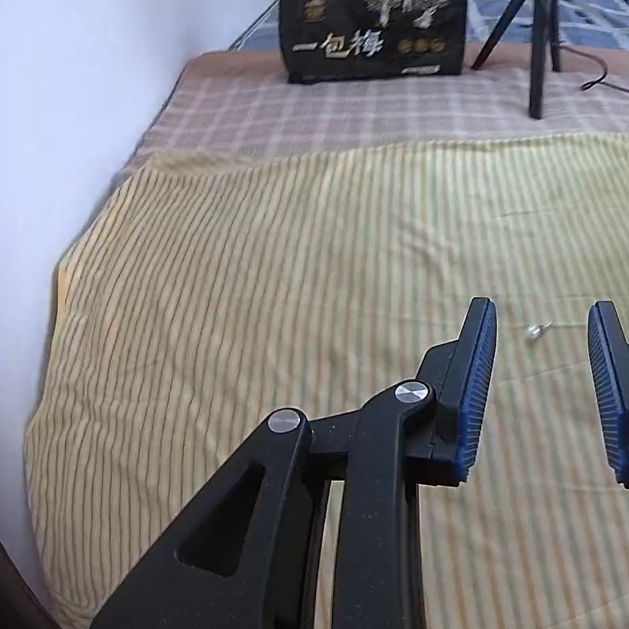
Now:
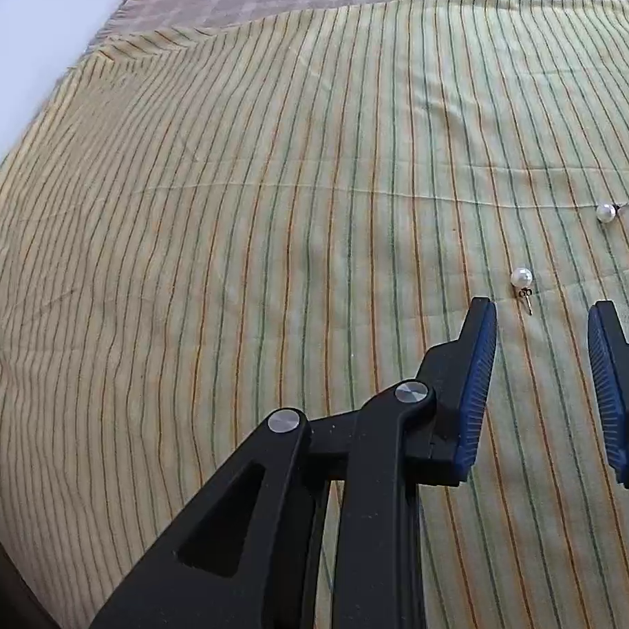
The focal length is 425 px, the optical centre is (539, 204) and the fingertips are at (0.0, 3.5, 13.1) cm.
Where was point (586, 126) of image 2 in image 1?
[529, 263]
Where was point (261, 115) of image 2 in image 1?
[294, 246]
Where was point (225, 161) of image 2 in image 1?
[271, 281]
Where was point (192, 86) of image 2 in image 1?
[238, 212]
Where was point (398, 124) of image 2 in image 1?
[392, 262]
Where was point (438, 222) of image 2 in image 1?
[416, 337]
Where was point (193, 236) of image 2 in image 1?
[252, 333]
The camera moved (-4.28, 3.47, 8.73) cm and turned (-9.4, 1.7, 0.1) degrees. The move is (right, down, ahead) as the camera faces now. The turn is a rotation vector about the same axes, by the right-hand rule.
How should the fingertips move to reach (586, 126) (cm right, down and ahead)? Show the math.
In image 1: (529, 263)
Lens distortion: small
Corrected for the turn = (529, 263) rotated by (9.4, -1.7, -0.1) degrees = (517, 193)
Shift in x = 517 - 586 = -69 px
Pixels from centre = 517 - 539 = -22 px
Depth = (focal length × move right - pixels from centre × move ahead) / shift = (425 × (-4.28) - (-22) × 8.73) / (-69) = (-1819 - (-192.06)) / (-69) = -1626.94 / (-69) = 23.6 cm
Right of the camera = (x - centre x) × depth / focal length = (586 - 539) × 23.6 / 425 = 2.6 cm
Down from the camera = (y - centre y) × depth / focal length = (126 - 204) × 23.6 / 425 = -4.3 cm
Offset = (right, down, depth) - fingertips = (2.6, -4.3, 23.6) - (0.0, 3.5, 13.1) = (2.6, -7.8, 10.5) cm
Between the fingers? no
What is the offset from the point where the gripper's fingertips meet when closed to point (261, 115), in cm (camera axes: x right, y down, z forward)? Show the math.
In image 1: (294, 246)
Lens distortion: too large to triangulate
Estimated depth ≈ 19.0 cm
Right of the camera ≈ -15.0 cm
Down from the camera ≈ -4.8 cm
Offset = (right, down, depth) - fingertips = (-15.0, -4.8, 19.0) - (0.0, 3.5, 13.1) = (-15.0, -8.3, 5.9) cm
Between the fingers? no
